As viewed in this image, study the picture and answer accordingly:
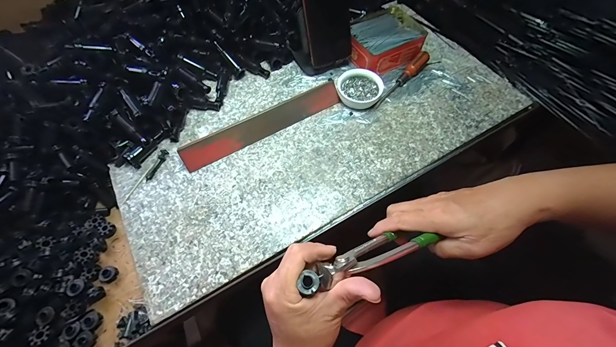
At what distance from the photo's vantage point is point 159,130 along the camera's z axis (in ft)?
1.348

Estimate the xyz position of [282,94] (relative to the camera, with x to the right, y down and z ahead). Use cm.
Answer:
(-4.4, -13.6, 46.8)

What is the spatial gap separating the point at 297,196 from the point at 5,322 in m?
0.350

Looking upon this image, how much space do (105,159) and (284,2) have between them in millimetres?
426

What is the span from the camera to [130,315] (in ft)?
1.053

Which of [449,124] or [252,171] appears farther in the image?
[449,124]

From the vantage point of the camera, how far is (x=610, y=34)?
1.476 feet

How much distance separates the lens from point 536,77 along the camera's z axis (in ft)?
1.607

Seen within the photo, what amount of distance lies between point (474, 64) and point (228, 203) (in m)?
0.506

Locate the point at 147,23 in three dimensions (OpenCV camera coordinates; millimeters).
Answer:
(-267, -249, 451)

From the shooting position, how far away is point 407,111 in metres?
0.449

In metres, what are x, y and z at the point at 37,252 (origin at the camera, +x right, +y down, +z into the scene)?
(-0.331, 0.097, 0.332)

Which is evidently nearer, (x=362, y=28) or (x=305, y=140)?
(x=305, y=140)

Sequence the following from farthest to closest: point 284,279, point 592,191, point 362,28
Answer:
point 362,28, point 592,191, point 284,279

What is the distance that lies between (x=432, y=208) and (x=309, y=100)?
25.9cm

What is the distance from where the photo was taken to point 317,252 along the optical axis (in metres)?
0.235

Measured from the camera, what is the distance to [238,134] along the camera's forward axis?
0.408 m

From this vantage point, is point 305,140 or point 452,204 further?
point 305,140

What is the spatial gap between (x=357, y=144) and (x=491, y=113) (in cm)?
23.4

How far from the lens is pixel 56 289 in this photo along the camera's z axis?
0.320 meters

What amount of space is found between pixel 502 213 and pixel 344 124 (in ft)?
0.812

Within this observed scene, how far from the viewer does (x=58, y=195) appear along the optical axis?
36.5 cm

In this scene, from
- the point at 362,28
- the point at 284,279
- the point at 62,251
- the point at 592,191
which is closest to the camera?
the point at 284,279
